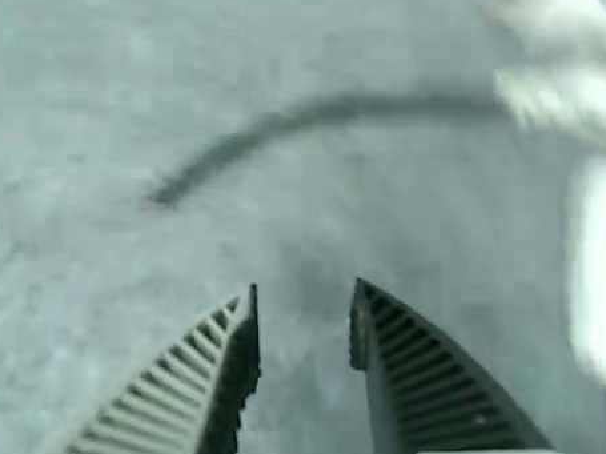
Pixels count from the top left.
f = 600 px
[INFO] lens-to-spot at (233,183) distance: 19 centimetres
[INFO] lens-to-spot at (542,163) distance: 19 centimetres
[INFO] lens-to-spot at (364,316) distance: 12 centimetres
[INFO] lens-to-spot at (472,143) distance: 19 centimetres
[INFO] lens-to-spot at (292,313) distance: 18 centimetres
